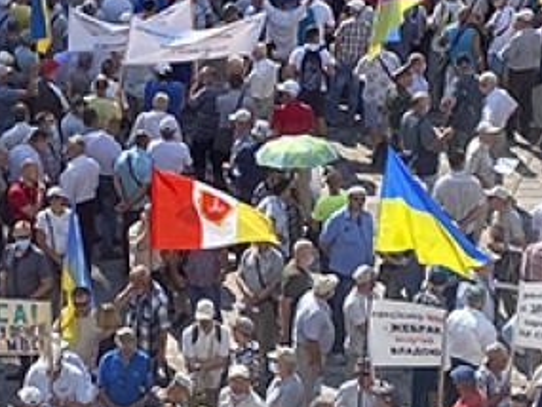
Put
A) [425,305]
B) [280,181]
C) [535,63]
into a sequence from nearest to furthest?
[425,305] < [280,181] < [535,63]

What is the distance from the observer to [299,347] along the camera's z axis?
18.6 metres

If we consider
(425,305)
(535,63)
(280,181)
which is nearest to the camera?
(425,305)

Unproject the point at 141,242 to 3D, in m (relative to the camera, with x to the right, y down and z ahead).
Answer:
(-1.14, 0.34, 20.05)

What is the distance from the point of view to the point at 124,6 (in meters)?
27.0

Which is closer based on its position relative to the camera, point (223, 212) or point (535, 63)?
point (223, 212)

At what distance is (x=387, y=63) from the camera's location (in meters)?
26.0

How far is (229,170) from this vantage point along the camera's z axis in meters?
23.3

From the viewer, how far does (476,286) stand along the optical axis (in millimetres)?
18525

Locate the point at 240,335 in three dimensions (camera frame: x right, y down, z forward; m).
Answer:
(-0.24, 1.06, 18.22)

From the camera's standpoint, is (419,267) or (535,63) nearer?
(419,267)

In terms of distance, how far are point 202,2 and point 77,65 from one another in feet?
11.2

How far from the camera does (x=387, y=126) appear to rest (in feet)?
83.9

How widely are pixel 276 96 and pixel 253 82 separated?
595mm

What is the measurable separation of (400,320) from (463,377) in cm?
75

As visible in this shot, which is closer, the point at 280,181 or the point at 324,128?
the point at 280,181

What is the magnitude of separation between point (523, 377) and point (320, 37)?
663 centimetres

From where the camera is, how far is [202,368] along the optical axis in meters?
18.0

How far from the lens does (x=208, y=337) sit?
59.0 ft

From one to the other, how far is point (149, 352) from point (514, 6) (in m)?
10.0

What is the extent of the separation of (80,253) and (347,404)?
2381mm

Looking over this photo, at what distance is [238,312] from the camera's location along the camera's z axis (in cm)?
2050

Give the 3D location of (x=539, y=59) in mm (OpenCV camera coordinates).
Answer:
(3035, -1625, 26270)
